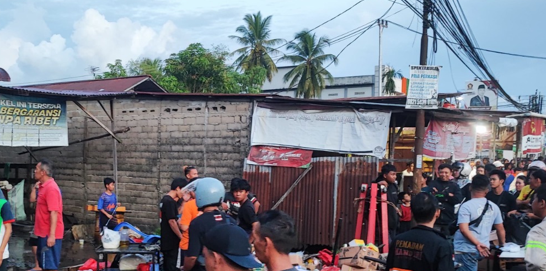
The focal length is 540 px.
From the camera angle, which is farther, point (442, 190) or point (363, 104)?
point (363, 104)

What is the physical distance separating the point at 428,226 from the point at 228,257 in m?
2.39

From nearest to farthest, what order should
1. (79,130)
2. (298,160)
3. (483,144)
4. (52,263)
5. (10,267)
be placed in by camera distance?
(52,263), (10,267), (298,160), (79,130), (483,144)

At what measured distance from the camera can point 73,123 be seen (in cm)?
1555

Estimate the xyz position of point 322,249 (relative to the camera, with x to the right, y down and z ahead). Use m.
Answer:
(1.05, 2.43, 11.61)

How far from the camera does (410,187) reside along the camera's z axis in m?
14.1

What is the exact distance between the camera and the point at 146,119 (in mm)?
14122

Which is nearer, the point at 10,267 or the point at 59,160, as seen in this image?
the point at 10,267

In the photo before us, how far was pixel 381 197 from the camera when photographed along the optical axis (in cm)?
991

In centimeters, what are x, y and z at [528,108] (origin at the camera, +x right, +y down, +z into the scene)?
(1578, -160, 3566)

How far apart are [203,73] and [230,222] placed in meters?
24.2

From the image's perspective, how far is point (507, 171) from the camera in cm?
1636

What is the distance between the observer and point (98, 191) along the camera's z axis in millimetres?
15121

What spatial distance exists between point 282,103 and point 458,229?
19.3ft

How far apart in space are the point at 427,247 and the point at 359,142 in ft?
25.1

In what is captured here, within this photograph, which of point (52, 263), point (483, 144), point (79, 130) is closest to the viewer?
point (52, 263)

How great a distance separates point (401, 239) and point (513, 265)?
368 centimetres

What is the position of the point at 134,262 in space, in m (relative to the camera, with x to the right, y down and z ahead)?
(-2.19, 2.01, 8.36)

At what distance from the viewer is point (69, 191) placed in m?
15.6

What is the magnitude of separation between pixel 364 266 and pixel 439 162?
7.95 m

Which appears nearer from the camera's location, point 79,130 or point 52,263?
point 52,263

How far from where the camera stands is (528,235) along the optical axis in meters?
4.47

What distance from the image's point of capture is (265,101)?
12.5 meters
